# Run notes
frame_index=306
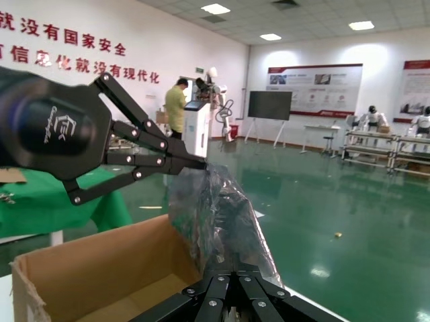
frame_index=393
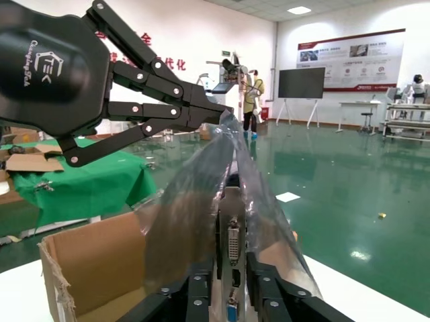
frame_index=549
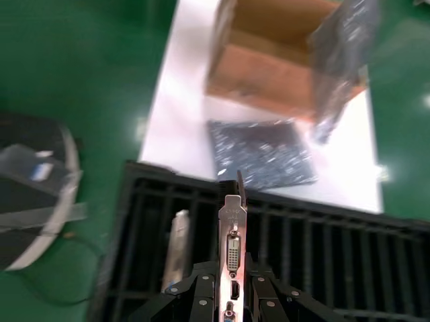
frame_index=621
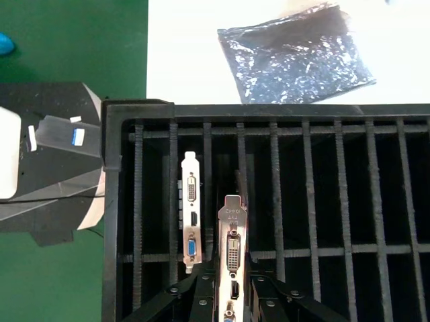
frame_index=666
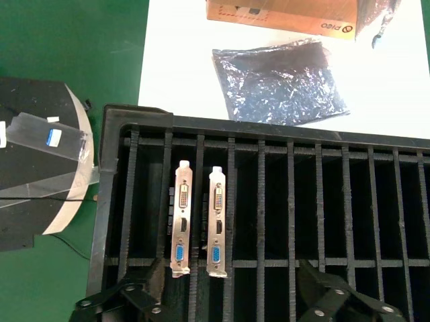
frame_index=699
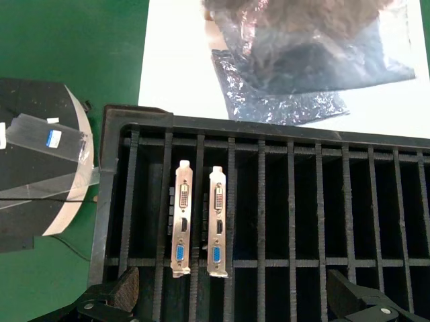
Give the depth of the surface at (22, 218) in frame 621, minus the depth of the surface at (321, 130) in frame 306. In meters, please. -5.54
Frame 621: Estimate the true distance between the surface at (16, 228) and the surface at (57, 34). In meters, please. 0.87
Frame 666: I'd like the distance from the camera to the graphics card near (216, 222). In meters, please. 0.28
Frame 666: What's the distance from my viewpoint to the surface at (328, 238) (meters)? 0.36
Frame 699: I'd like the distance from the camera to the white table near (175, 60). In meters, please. 0.48
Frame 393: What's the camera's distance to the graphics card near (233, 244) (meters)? 0.14
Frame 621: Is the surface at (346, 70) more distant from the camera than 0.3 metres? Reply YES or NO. YES
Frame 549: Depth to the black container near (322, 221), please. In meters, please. 0.46
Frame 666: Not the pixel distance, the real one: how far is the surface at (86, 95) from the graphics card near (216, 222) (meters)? 1.07
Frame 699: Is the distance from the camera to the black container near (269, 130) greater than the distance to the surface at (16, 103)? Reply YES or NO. NO
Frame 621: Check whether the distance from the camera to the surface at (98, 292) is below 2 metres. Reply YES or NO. YES
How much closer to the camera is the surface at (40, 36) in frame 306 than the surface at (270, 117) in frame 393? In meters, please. 2.95
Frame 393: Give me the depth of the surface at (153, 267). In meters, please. 0.18
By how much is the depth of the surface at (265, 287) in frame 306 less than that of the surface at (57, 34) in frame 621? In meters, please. 1.06
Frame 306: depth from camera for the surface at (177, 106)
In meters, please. 4.10
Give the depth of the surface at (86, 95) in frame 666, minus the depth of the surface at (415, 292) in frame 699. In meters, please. 0.77
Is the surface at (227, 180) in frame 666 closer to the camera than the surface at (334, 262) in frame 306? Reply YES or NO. YES
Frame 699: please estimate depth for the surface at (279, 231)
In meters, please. 0.35
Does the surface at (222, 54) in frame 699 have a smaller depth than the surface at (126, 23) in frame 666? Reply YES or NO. YES
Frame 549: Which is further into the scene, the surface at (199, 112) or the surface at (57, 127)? surface at (57, 127)
